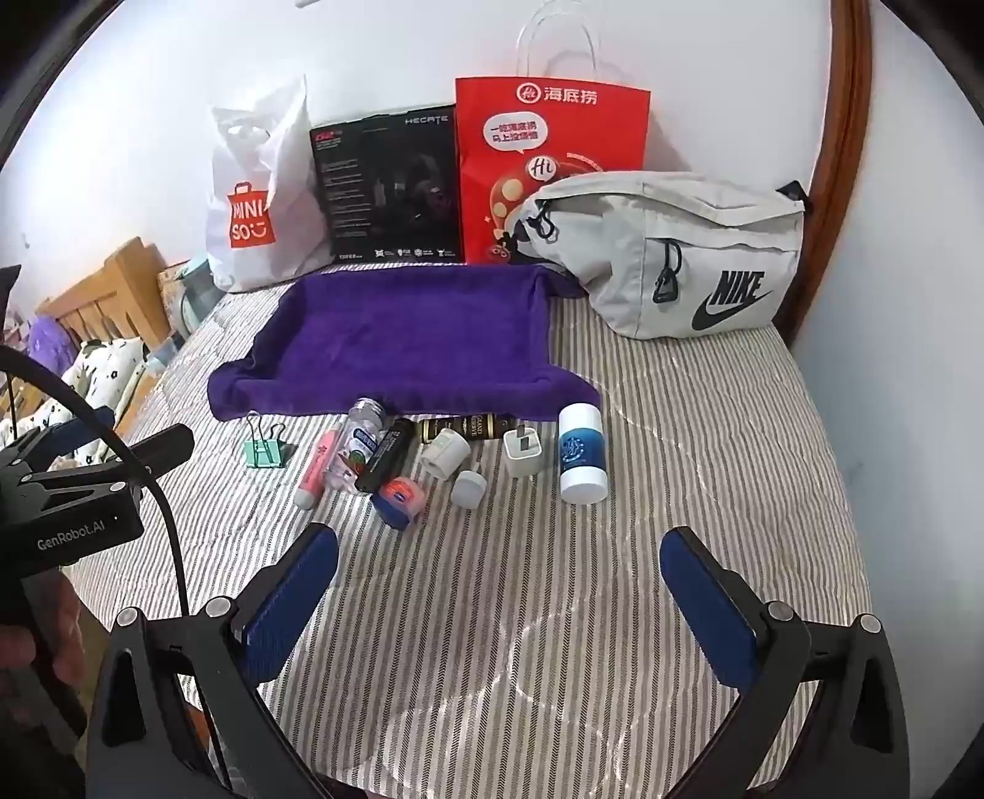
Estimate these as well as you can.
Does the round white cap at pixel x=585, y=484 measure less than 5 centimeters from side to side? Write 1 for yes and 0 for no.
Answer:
1
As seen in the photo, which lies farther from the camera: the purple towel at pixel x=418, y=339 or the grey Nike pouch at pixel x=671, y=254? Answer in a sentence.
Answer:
Ranking the purple towel at pixel x=418, y=339 and the grey Nike pouch at pixel x=671, y=254 by depth, the farther comes out as the purple towel.
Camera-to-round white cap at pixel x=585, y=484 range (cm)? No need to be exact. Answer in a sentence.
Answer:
The depth of the round white cap at pixel x=585, y=484 is 26 centimeters.
